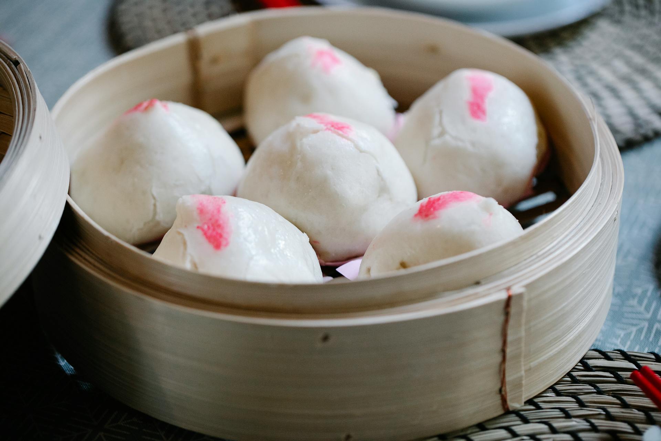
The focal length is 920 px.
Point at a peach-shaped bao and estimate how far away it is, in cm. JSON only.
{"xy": [153, 167], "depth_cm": 33.3}
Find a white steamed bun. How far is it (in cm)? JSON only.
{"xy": [330, 181], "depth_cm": 32.2}
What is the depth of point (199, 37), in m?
0.410
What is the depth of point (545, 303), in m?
0.286
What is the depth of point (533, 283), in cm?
27.8
